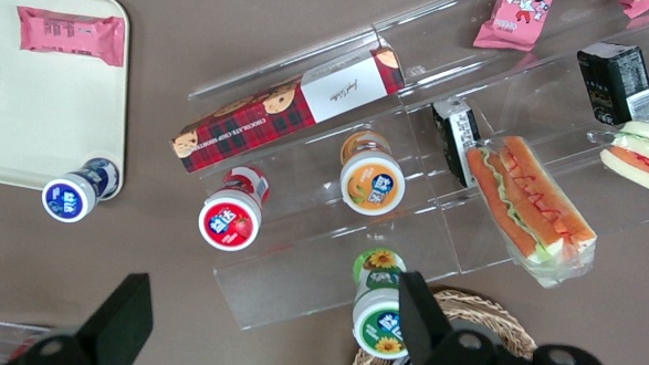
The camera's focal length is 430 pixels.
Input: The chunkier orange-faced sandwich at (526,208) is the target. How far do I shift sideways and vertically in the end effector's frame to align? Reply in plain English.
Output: Move the gripper 16.7 centimeters right and 2.2 centimeters down.
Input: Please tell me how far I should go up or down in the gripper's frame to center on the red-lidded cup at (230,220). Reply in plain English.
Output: The gripper's vertical error to the red-lidded cup at (230,220), expressed in its own frame, is 5.7 centimeters down.
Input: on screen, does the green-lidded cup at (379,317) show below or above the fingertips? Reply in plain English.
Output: In the picture, the green-lidded cup at (379,317) is below the fingertips.
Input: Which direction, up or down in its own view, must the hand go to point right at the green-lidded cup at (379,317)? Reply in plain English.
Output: That's a move down.
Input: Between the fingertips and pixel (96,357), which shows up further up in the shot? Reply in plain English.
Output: The fingertips are further up in the shot.
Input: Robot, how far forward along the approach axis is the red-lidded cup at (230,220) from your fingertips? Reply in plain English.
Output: Roughly 22.1 centimeters.
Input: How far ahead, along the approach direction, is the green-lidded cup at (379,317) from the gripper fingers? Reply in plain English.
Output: It's 15.9 centimeters.
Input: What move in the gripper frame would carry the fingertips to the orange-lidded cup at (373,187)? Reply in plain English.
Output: The hand-frame displacement from the fingertips to the orange-lidded cup at (373,187) is 6.6 centimeters right, 2.3 centimeters down and 20.8 centimeters forward.
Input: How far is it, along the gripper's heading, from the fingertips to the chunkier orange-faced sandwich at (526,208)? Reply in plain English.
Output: Roughly 14.8 centimeters ahead of the tips.
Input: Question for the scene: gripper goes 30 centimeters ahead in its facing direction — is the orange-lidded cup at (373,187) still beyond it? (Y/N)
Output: N
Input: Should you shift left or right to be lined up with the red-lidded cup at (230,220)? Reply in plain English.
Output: Left, that's it.
